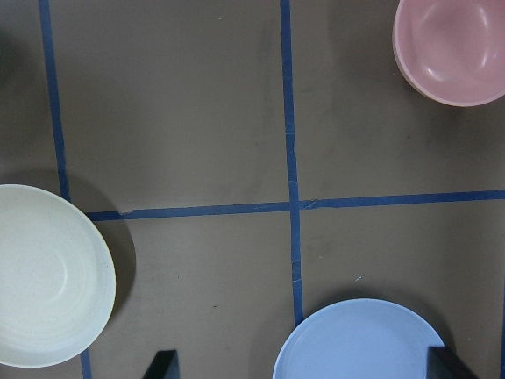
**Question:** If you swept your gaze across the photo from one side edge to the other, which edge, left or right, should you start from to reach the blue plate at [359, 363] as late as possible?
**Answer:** left

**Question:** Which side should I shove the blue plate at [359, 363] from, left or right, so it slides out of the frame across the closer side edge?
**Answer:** left

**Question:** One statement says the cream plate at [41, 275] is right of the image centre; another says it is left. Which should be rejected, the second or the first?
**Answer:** the first

